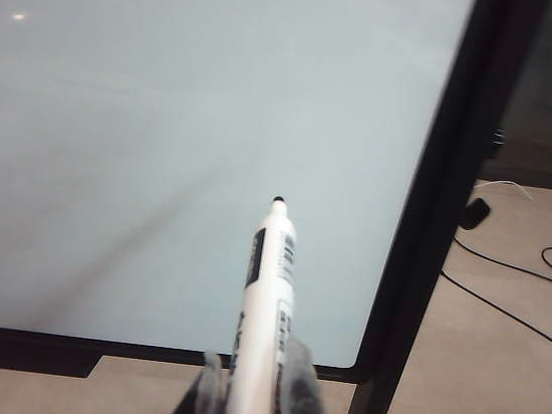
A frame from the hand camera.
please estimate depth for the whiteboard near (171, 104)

Approx. 0.282 metres

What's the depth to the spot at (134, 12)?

Approx. 0.258 metres

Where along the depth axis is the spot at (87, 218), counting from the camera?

Approx. 0.325 metres

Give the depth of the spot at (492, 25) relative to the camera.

Approx. 0.245 metres

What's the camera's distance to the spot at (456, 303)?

Approx. 1.565 metres

